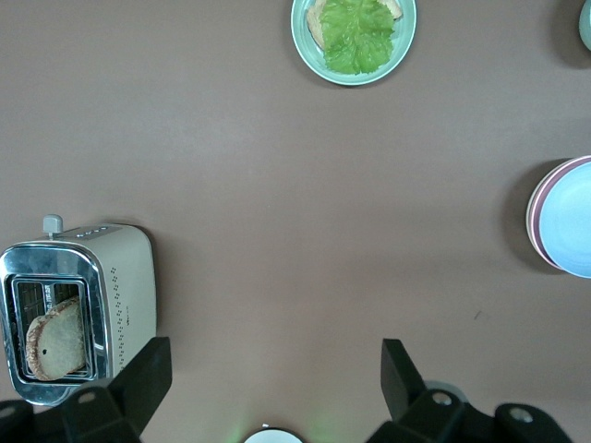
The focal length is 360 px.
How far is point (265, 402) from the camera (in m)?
0.70
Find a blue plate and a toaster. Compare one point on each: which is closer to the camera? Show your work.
Blue plate: pixel (565, 216), depth ~ 58.6 cm
Toaster: pixel (102, 263), depth ~ 50.0 cm
Depths: 50.0 < 58.6
Closer to the camera: toaster
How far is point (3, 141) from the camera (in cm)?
63.5
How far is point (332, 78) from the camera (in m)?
0.59
